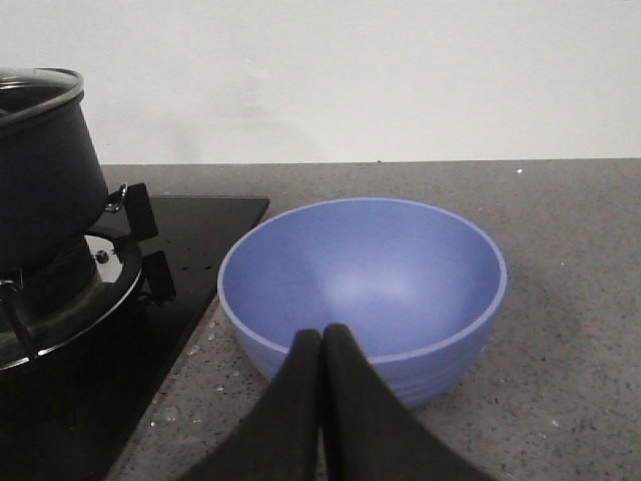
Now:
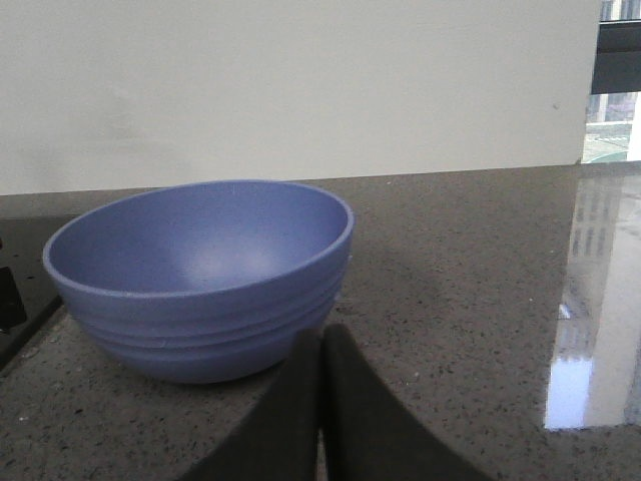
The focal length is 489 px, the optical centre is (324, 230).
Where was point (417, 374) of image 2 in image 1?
[557, 426]
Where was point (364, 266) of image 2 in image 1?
hidden
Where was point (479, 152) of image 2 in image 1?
[626, 137]
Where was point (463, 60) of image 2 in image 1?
[620, 36]
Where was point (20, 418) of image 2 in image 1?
[194, 420]
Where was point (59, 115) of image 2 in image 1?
[195, 93]
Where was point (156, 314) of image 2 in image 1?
hidden
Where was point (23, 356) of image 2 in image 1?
[188, 353]
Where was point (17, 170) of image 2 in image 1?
[158, 143]
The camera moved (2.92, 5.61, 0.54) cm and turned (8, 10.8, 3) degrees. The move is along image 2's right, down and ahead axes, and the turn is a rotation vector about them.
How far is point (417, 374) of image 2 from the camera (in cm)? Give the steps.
Same point in image 1: (557, 426)
Lens distortion: small
With the camera's turn undone = (557, 426) rotated by (-8, -10.8, -3) degrees = (474, 482)
Shift in y = 482 - 374 = 108 px
Pixels from centre = 482 - 230 = 252 px
Depth = (focal length · move down - pixels from centre · move ahead) / shift = (489 · 5.61 - 252 · 0.54) / 108 = (2743.29 - 136.08) / 108 = 2607.21 / 108 = 24.1 cm
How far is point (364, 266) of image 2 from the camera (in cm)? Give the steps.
Same point in image 1: hidden, so can't triangulate
Depth ≈ 35.6 cm
